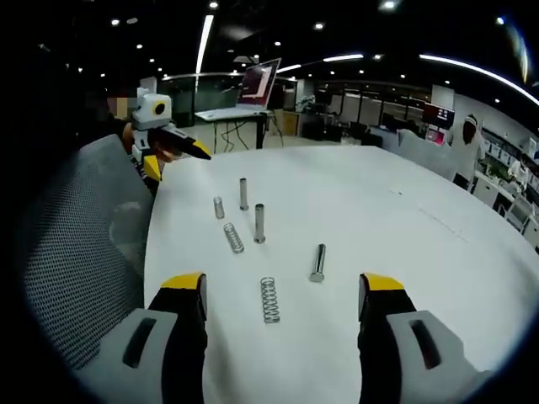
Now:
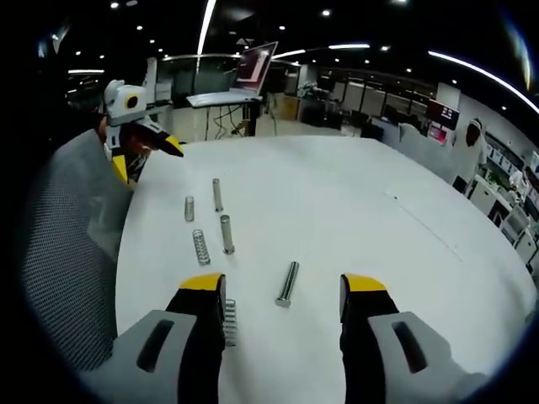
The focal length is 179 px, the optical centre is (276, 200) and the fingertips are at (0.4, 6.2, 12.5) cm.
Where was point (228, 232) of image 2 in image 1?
[261, 222]
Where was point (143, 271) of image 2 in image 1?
[175, 264]
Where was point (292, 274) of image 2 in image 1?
[321, 254]
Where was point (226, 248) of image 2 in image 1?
[257, 238]
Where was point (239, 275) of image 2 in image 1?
[273, 259]
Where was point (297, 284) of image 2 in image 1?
[326, 263]
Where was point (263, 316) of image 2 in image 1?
[297, 292]
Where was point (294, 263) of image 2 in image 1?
[321, 246]
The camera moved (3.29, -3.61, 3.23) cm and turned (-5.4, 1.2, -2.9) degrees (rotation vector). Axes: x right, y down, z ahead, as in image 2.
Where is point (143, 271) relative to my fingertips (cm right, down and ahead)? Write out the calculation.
Match in image 1: (175, 264)
Lens distortion: too large to triangulate
Estimated depth ~ 17.4 cm
Right of the camera ~ -17.6 cm
Down from the camera ~ 9.4 cm
From the fingertips = (right, down, depth) - fingertips = (-17.6, 9.4, 17.4) - (0.4, 6.2, 12.5) = (-18.0, 3.2, 4.9) cm
Would closing now pinch that exact spot? no
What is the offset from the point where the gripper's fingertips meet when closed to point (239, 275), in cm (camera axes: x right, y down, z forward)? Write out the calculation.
Match in image 1: (273, 259)
Lens distortion: too large to triangulate
Estimated depth ~ 19.9 cm
Right of the camera ~ -4.4 cm
Down from the camera ~ 9.1 cm
From the fingertips = (right, down, depth) - fingertips = (-4.4, 9.1, 19.9) - (0.4, 6.2, 12.5) = (-4.8, 2.9, 7.4) cm
Would closing now pinch that exact spot? no
